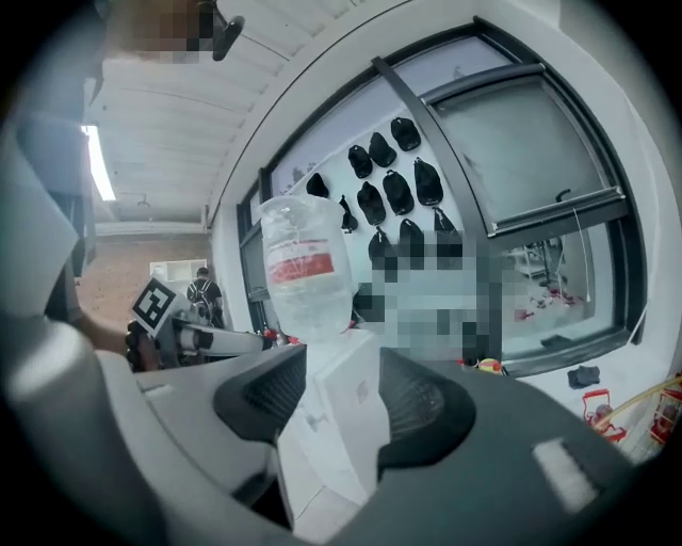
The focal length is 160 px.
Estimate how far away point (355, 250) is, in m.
1.076
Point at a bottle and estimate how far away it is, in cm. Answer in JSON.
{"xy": [304, 247], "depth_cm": 43.0}
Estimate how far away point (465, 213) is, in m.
0.592
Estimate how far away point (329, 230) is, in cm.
45.7
